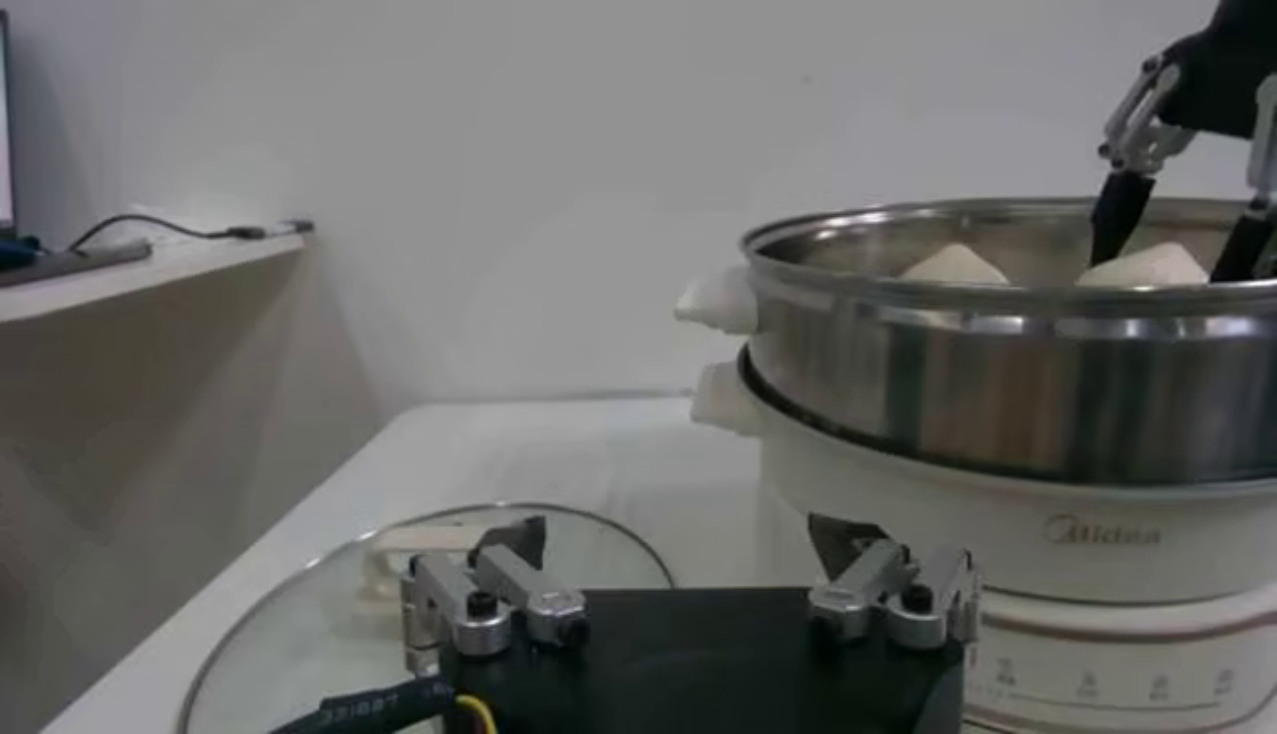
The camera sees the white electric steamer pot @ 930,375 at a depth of 9.9 inches.
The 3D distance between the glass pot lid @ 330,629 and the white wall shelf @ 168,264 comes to 14.5 inches.
